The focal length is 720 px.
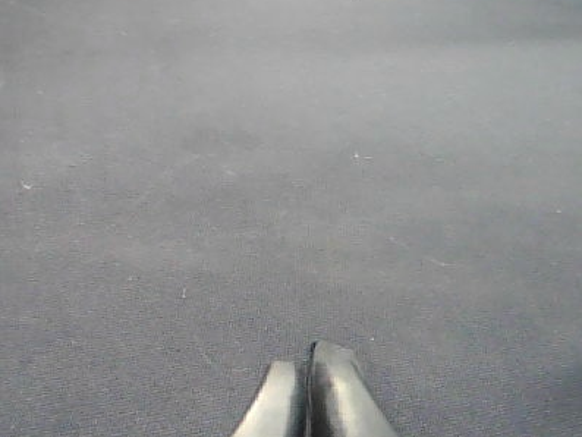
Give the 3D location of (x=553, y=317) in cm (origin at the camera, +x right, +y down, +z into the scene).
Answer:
(18.2, 6.9, 49.8)

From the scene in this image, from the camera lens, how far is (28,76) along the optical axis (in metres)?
0.709

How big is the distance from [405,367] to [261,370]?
0.294ft

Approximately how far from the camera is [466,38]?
0.909 meters

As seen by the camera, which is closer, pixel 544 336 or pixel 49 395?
pixel 49 395

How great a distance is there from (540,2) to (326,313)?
2.514 ft

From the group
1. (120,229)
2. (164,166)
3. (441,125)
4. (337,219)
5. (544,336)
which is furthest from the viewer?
(441,125)

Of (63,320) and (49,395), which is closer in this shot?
(49,395)

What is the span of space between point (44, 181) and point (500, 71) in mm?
528

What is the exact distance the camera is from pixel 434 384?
1.437 ft

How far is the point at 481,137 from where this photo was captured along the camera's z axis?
702 millimetres

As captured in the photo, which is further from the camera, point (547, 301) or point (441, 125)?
point (441, 125)

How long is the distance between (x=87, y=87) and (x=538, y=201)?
0.432m

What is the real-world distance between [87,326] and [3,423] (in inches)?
3.11

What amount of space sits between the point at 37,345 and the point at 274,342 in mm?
141

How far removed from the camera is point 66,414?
396 mm

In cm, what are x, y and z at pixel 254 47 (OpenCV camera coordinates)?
(-4.1, -19.2, 81.9)

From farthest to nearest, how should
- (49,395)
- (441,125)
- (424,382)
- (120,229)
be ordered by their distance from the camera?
(441,125), (120,229), (424,382), (49,395)

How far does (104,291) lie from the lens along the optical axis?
47.7cm

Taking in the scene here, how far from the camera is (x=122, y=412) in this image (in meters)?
0.399

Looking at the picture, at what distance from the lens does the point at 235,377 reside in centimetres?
42.8

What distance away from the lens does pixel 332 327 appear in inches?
18.48

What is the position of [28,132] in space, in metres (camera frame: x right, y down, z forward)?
(-0.223, -0.073, 0.627)
